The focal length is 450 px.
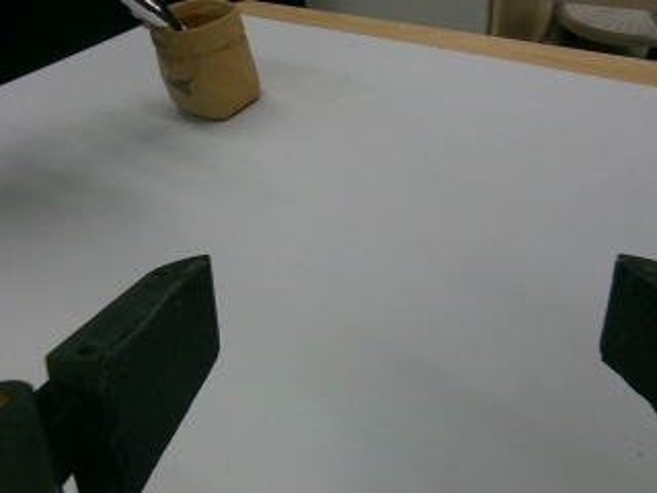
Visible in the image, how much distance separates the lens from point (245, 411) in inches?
8.02

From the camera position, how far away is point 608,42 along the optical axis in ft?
4.96

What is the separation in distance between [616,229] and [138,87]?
0.46 meters

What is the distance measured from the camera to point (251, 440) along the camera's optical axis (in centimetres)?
19.4

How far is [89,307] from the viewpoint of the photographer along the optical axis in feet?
0.87

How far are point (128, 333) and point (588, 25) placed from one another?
194.2 centimetres

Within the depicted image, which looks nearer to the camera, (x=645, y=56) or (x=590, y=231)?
(x=590, y=231)

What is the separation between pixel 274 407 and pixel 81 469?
14.4cm

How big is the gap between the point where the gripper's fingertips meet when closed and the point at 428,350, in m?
0.11

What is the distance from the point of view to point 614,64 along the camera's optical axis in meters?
0.41

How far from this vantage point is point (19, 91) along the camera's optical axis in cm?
51.2

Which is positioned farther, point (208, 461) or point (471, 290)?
point (471, 290)

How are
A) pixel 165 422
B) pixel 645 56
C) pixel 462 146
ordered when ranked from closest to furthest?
1. pixel 165 422
2. pixel 462 146
3. pixel 645 56

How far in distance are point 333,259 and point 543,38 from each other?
1.94 metres

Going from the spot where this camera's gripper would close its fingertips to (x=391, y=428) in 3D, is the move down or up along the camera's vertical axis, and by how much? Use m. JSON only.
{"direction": "down", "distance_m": 0.070}

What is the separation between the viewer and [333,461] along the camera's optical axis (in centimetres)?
18.1

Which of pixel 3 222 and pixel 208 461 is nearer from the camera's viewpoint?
pixel 208 461

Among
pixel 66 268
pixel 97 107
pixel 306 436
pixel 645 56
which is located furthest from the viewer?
pixel 645 56

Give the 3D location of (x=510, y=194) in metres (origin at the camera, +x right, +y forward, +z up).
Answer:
(0.116, 0.276, 0.034)

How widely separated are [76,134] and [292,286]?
0.958ft

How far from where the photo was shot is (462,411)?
18.5 centimetres

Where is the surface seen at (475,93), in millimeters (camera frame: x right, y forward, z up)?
(125, 368, 130)

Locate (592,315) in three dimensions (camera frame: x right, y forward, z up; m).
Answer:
(0.128, 0.206, -0.034)

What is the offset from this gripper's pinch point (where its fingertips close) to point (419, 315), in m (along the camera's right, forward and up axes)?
(0.028, 0.112, -0.028)

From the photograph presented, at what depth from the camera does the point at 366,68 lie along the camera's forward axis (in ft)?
1.41

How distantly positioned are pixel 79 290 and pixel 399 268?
19.0 centimetres

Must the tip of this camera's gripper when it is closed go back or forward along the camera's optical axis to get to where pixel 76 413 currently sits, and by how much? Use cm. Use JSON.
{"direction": "back", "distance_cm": 4.8}
